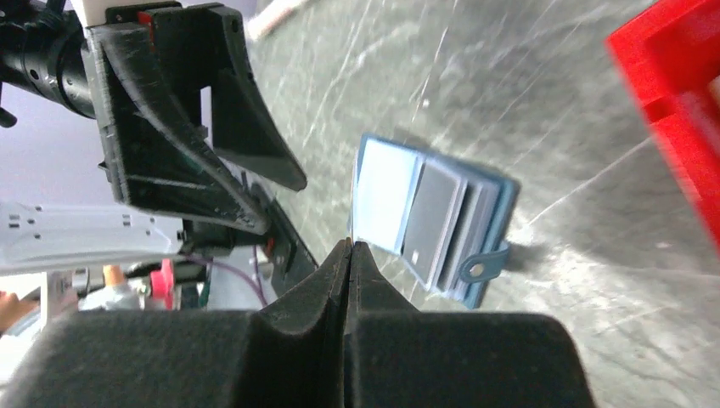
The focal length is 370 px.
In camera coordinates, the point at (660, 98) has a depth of 12.4 cm.
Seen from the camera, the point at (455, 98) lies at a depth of 29.8 cm.
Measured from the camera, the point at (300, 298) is 8.7 cm away.
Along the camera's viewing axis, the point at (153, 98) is 17.8 cm out.
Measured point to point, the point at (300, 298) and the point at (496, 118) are 22.8 cm apart.
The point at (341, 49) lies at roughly 43.6 cm from the camera.
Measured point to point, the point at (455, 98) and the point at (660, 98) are 18.3 cm apart.
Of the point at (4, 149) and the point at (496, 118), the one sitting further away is the point at (4, 149).
